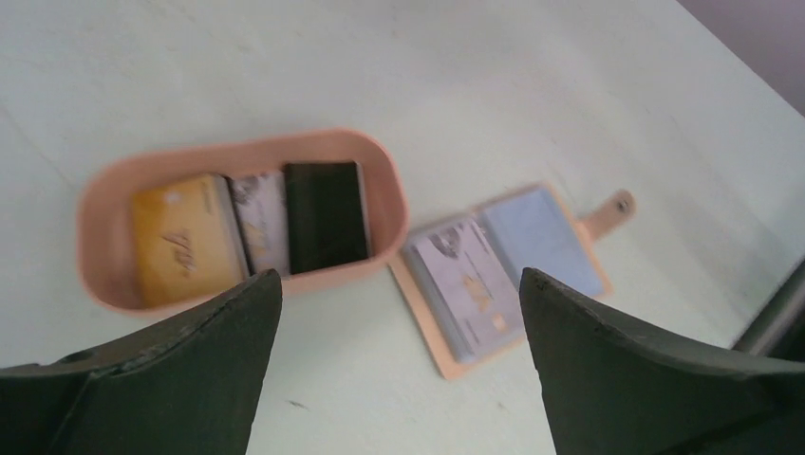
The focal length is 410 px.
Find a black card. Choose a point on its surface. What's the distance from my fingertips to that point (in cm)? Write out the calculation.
Where the fingertips would meet: pixel (400, 277), depth ≈ 14.9 cm
Black card: pixel (327, 244), depth ≈ 27.7 cm
Forward = object depth − fingertip depth = 27.7 − 14.9 = 12.8 cm
Right of the fingertips ≈ -5.0 cm
Down from the fingertips ≈ -0.8 cm
Total distance = √(forward² + right² + down²) = √(12.8² + (-5.0)² + (-0.8)²) = 13.8 cm
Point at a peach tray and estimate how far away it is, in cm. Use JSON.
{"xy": [143, 171], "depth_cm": 25.8}
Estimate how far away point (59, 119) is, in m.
0.290
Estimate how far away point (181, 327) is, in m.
0.090
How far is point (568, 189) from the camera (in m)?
0.354
